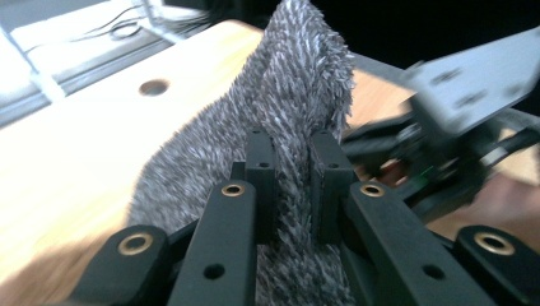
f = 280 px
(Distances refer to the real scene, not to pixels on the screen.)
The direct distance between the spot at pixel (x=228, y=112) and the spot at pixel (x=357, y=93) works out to 32.8 cm.
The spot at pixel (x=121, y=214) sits 29.6 cm from the camera.
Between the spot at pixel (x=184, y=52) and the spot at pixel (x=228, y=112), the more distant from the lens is the spot at pixel (x=184, y=52).
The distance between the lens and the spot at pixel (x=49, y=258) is 26.5 cm.
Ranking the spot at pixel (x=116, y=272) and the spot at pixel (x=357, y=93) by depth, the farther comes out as the spot at pixel (x=357, y=93).
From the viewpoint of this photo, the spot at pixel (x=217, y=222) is 6.4 cm away.
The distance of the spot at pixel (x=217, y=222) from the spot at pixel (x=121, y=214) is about 27.9 cm.
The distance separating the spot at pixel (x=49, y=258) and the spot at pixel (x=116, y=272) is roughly 29.2 cm.
